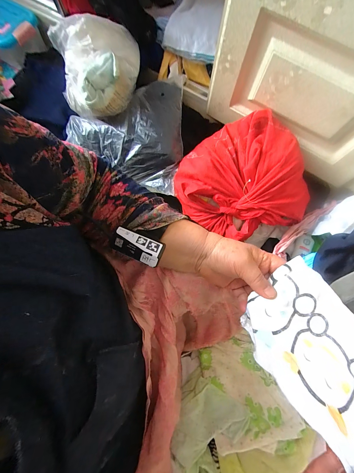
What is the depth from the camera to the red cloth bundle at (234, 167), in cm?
47.6
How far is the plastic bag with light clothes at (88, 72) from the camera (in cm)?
44.8
